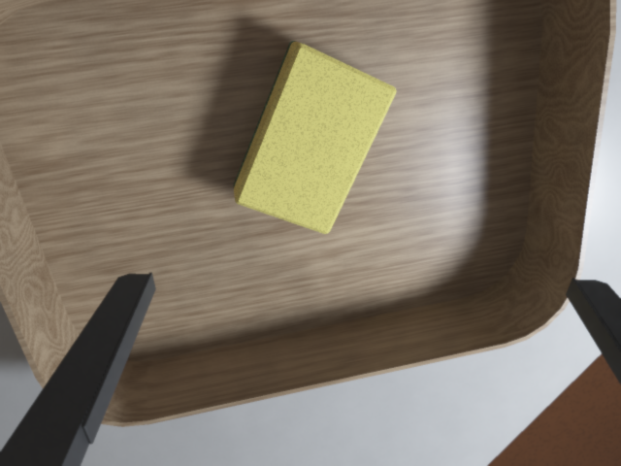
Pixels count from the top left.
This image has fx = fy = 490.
Operator: How far from the surface at [470, 448] is the bin @ [259, 289]?
Robot: 24.1 cm
Operator: Could you work out the distance between the surface at [362, 68] and the sponge @ [310, 139]?
Robot: 5.2 cm
Operator: Check if the bin @ [259, 289] is closer to camera than the sponge @ [310, 139]. Write 1 for yes and 0 for no.
Robot: 0
Operator: Give me the depth of the surface at [407, 15].
Robot: 26.1 cm
